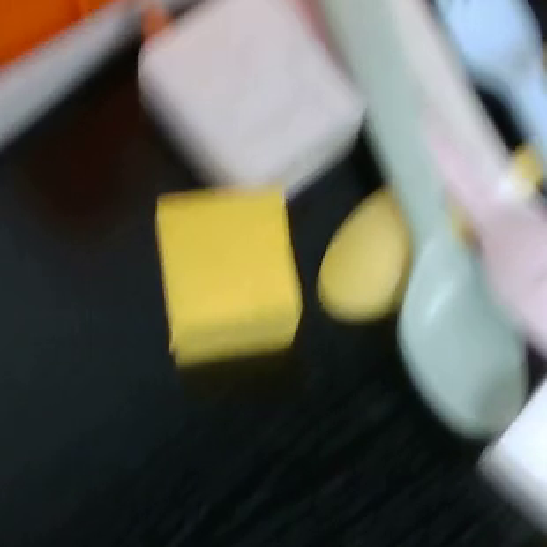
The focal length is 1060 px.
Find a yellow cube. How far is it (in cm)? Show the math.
Pixel: (232, 284)
Opposite edges: (220, 190), (240, 356)
Apparent span = sqrt((240 - 220)^2 + (356 - 190)^2) = 167 px
Physical span ≈ 5.2 cm
Depth = focal length * physical span / apparent span = 1060 * 5.2 / 167 = 33.0 cm
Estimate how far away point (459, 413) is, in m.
0.32
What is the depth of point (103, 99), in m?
0.35
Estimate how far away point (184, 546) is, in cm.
31.4
